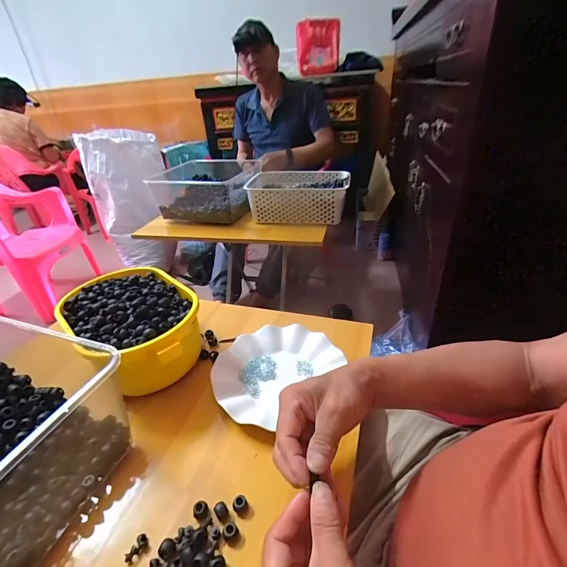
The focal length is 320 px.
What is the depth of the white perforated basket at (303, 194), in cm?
101.1
